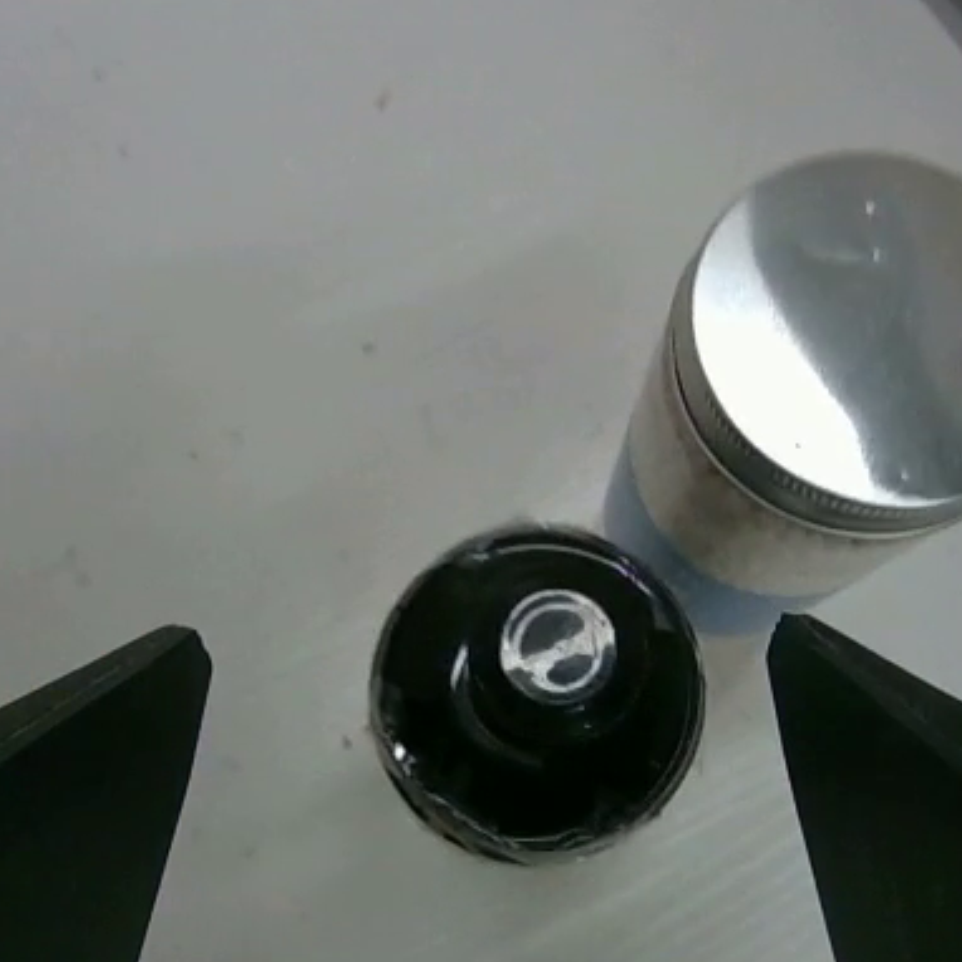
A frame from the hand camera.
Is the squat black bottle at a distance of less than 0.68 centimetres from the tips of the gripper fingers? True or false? false
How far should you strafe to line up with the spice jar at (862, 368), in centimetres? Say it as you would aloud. right five centimetres
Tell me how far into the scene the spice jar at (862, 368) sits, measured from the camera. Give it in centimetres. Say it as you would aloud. fourteen centimetres
